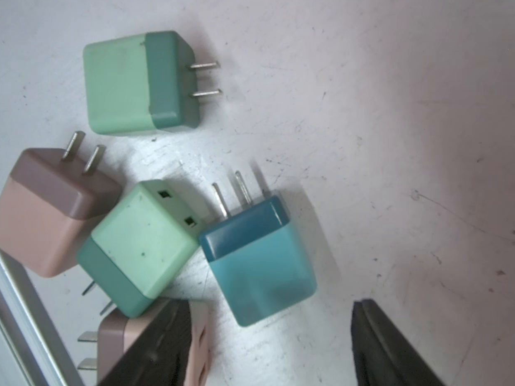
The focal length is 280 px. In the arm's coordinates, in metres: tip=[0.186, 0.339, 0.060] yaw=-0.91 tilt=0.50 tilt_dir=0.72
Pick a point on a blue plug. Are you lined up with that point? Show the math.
Blue plug: pixel (252, 247)
Going straight down, the gripper lands at: (281, 284)
Gap right in the image ≈ -0.012 m
Gap up in the image ≈ 0.016 m
Image right, in the arm's axes = (cos(yaw), sin(yaw)) = (cos(-0.91), sin(-0.91)) = (0.614, -0.790)
Image up, in the arm's axes = (-sin(yaw), cos(yaw)) = (0.790, 0.614)
Move = gap right × image right + gap up × image up = -0.012 × (0.614, -0.790) + 0.016 × (0.790, 0.614) = (0.005, 0.019) m
Target = tip + move = (0.186, 0.339) + (0.005, 0.019) = (0.191, 0.358) m
Length of the move = √(0.005² + 0.019²) = 0.01965 m
Lined up (within 0.02 m)? 0.01965 < 0.02, so yes
